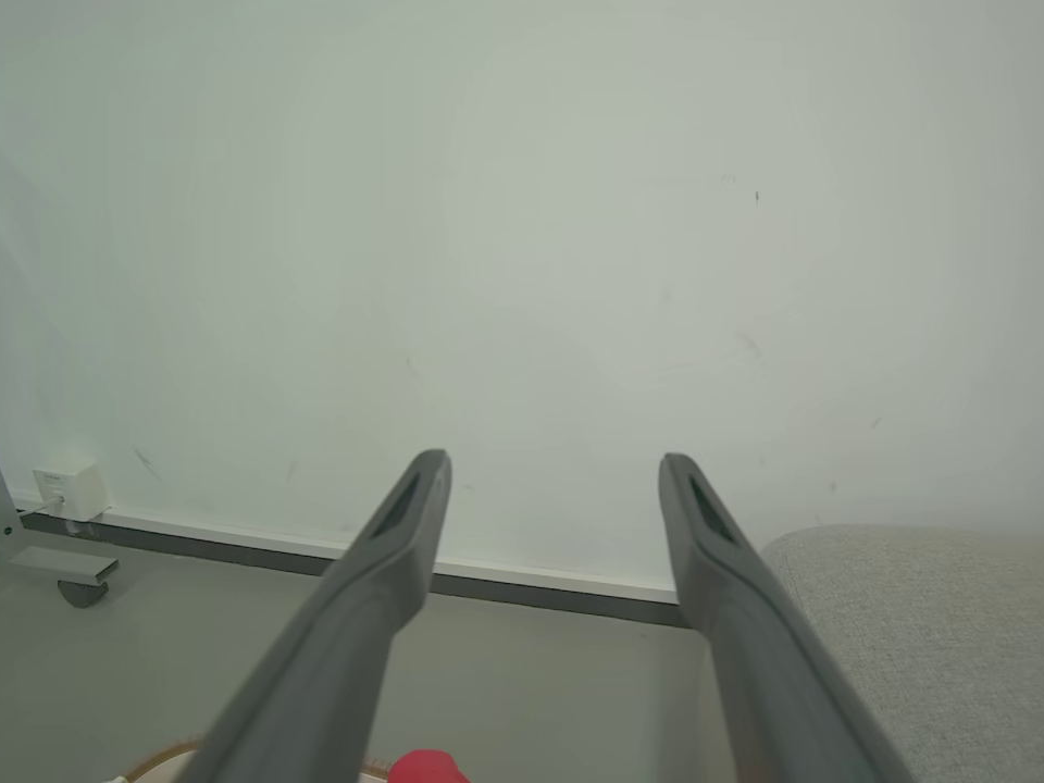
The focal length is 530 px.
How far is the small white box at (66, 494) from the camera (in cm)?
80.7
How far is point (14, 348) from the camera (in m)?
0.801
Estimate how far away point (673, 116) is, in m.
0.542
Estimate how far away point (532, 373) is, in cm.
67.9
